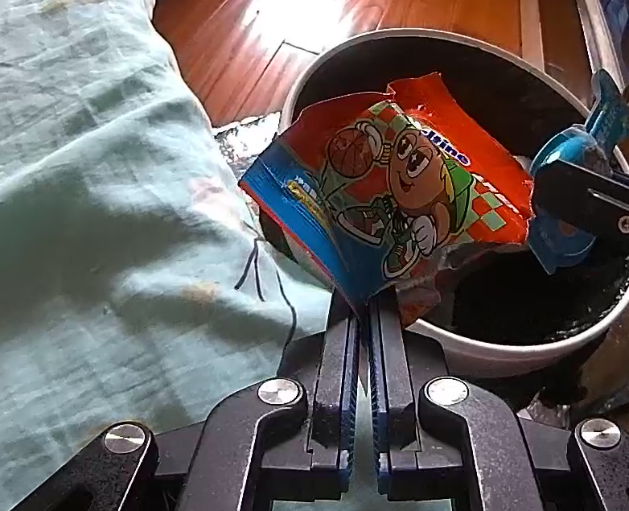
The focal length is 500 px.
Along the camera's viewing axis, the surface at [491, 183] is 4.9 in out.
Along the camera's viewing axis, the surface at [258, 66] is 35.0 in out.
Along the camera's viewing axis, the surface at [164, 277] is 5.9 in out.
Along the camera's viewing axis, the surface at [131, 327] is 5.7 in out.
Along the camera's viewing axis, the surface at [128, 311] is 5.8 in out.
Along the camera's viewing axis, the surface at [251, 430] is 3.0 in out.
